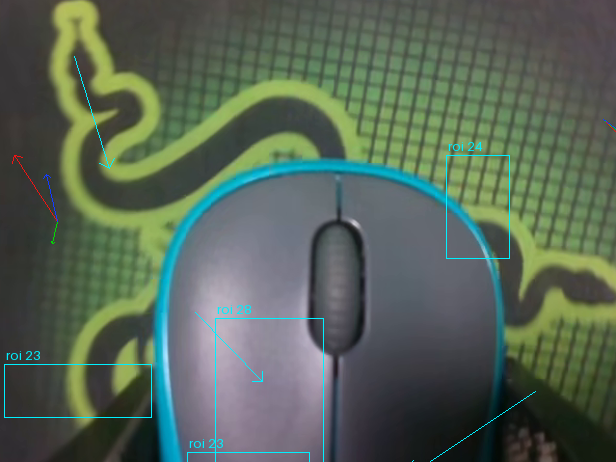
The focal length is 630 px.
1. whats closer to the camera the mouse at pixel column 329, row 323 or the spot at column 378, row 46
the mouse at pixel column 329, row 323
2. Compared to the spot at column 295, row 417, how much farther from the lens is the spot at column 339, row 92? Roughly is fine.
around 0.04 metres
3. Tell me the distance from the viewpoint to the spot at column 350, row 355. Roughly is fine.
around 0.10 metres
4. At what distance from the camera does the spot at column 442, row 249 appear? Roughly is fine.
around 0.11 metres
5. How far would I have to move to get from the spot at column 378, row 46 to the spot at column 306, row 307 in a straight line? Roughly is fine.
around 0.07 metres
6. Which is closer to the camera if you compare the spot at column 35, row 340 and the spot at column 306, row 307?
the spot at column 306, row 307
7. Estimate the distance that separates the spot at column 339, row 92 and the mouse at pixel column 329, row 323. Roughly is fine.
around 0.06 metres
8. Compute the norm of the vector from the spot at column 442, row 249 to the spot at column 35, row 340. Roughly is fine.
around 0.10 metres
